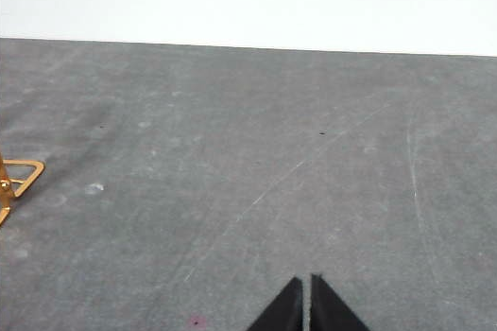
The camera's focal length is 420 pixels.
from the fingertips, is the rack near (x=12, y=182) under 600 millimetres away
yes

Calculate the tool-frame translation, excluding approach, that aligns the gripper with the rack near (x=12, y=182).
244 millimetres to the left; 52 millimetres down

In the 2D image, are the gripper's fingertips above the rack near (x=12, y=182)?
no

